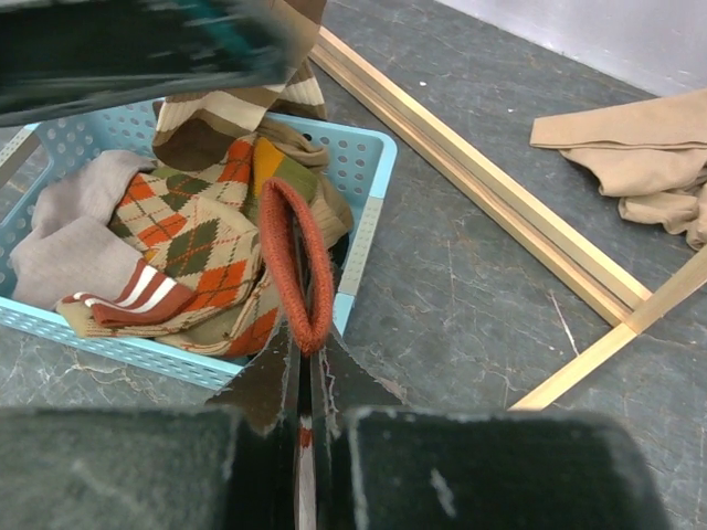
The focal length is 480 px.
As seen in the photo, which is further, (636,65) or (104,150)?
(636,65)

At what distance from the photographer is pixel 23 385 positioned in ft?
1.083

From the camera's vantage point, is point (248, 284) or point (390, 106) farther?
point (390, 106)

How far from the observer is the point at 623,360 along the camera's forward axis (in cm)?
36.1

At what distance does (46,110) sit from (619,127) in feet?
1.598

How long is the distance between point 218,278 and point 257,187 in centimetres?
8.0

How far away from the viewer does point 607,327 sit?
37.4 centimetres

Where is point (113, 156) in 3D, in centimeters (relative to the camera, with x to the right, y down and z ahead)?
(-20.8, -9.4, 39.6)

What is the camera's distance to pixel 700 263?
27.8 centimetres

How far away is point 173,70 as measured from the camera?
11.1cm

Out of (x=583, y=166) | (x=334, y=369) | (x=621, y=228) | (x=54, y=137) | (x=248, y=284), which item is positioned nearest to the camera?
(x=334, y=369)

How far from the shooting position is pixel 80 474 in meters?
0.030

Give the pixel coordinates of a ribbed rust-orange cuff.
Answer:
(297, 260)

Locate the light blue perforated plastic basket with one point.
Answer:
(63, 331)

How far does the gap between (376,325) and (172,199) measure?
0.603ft

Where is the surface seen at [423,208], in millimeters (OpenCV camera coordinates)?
(62, -51, 435)

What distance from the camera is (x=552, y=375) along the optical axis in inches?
13.85

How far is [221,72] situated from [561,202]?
0.394 meters

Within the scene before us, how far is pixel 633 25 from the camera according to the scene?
0.533m
